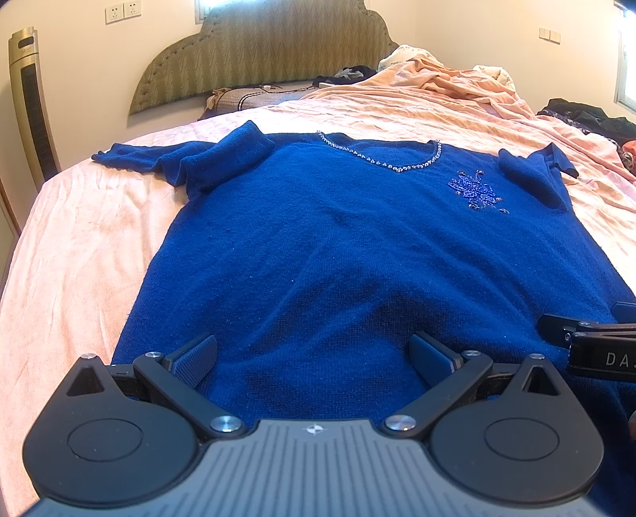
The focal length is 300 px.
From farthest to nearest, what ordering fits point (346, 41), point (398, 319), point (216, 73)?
point (346, 41) > point (216, 73) > point (398, 319)

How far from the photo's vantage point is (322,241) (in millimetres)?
201

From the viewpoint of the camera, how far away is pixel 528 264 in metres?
0.19

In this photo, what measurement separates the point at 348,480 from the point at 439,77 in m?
1.07

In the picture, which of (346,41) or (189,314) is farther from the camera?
(346,41)

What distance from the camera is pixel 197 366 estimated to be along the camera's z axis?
0.11 meters

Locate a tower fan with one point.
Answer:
[34,107]

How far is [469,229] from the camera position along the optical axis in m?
0.22

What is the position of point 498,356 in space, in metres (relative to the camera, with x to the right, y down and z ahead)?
(0.093, 0.045, 0.122)

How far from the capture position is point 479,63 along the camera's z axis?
162.8cm

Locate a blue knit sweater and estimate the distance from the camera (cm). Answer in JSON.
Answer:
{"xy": [338, 247], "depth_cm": 19.6}

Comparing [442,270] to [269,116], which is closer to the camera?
[442,270]

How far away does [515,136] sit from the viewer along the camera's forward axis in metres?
0.50

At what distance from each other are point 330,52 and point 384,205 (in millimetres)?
1783

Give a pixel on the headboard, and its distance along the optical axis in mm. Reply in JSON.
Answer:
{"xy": [258, 52], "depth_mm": 1248}

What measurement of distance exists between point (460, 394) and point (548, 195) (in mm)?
338

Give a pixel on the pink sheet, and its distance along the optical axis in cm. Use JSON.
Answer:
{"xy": [72, 255], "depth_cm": 19.6}

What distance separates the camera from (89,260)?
0.19 meters

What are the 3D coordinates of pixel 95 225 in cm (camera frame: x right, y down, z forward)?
(-21.3, -3.9, 23.4)

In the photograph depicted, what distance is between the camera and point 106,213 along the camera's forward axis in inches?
9.86

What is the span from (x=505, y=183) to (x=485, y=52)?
2.22 meters
